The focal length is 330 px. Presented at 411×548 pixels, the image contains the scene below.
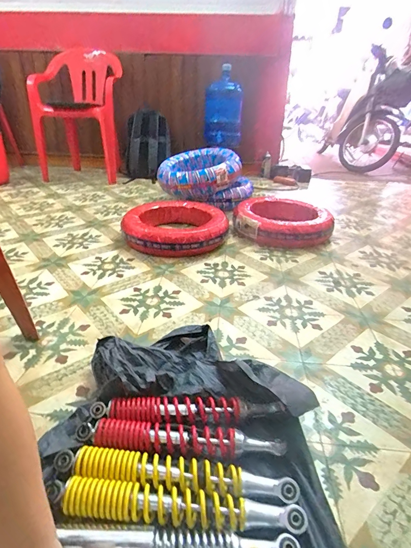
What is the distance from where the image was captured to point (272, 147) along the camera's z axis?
2418 millimetres

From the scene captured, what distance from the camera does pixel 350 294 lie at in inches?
40.07

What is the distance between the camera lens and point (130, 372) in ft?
2.037

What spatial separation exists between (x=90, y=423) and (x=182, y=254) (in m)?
0.715

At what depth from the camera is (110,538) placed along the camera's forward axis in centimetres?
41.7

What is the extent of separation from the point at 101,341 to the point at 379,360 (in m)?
0.626

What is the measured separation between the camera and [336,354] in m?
0.773

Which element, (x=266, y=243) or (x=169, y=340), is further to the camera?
(x=266, y=243)

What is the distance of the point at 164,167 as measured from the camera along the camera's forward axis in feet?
5.640

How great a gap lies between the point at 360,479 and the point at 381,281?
73.2 centimetres

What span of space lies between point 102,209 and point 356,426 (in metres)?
1.501

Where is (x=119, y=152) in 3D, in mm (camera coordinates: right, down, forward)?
(-653, -917, 2482)

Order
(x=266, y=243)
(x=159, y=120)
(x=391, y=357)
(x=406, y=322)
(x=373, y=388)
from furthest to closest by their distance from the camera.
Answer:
(x=159, y=120), (x=266, y=243), (x=406, y=322), (x=391, y=357), (x=373, y=388)

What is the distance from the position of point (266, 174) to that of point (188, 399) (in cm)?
217.8

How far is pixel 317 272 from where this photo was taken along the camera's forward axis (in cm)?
113.6

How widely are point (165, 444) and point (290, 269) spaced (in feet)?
2.560

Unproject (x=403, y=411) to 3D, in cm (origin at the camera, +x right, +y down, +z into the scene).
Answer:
(38.2, 26.5, 63.1)

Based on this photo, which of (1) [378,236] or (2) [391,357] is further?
(1) [378,236]

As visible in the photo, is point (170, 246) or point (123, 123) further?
point (123, 123)

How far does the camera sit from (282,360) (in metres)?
0.756

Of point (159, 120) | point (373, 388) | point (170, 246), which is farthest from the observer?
point (159, 120)

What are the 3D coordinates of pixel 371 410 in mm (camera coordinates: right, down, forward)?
(320, 263, 632)

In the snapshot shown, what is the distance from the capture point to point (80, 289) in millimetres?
1015
